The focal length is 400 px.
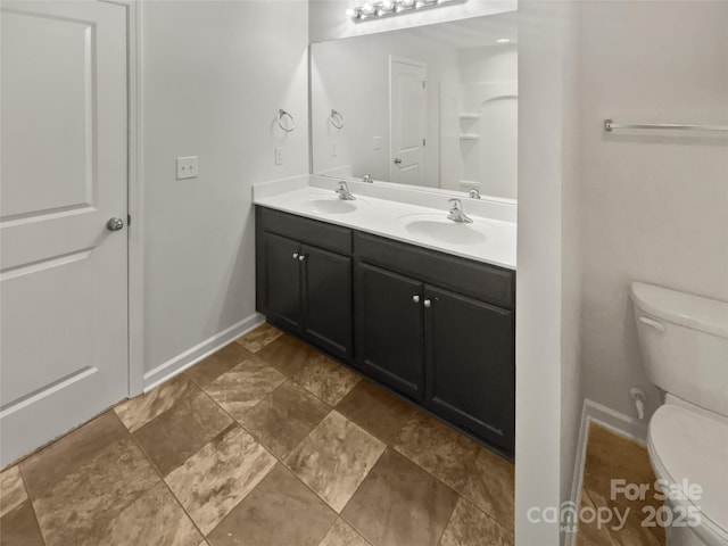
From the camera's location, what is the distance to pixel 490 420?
1.61 m

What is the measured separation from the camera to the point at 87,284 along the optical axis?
178cm

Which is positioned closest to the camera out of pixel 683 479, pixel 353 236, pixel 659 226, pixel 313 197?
pixel 683 479

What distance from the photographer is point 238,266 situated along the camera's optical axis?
252 centimetres

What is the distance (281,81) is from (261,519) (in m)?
2.40

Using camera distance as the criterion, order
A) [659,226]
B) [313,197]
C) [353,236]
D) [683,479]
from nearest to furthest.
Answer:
[683,479] → [659,226] → [353,236] → [313,197]

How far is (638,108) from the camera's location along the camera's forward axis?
1.47 m

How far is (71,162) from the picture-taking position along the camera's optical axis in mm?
1643

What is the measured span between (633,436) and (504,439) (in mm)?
653

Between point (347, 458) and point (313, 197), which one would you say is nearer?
point (347, 458)

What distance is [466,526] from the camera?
1.38 meters

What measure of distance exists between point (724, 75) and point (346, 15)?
2021 millimetres

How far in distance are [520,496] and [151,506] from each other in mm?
1282

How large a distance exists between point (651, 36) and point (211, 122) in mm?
2010

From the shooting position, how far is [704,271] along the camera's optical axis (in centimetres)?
142

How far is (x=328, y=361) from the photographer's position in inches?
92.5

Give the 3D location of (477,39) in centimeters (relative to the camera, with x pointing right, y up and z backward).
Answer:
(56, 116, -197)

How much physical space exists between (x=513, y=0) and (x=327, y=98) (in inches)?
51.2

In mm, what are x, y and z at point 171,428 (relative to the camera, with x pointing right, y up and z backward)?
(-891, -718, -1837)

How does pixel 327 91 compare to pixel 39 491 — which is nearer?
pixel 39 491

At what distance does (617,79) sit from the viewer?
1.50 m

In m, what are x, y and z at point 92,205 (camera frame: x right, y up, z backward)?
(-1.19, 0.30, -1.74)
